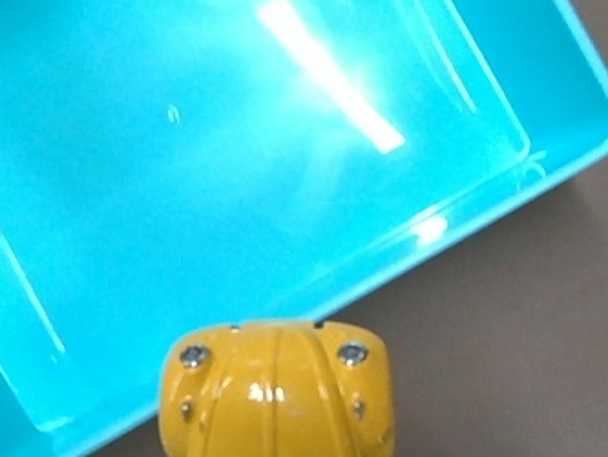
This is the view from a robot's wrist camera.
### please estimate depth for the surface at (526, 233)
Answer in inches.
Close to 13.9 inches.

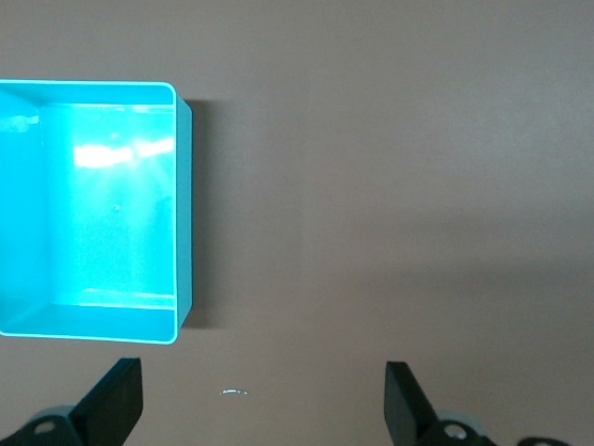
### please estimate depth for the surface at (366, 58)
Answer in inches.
Close to 22.4 inches.

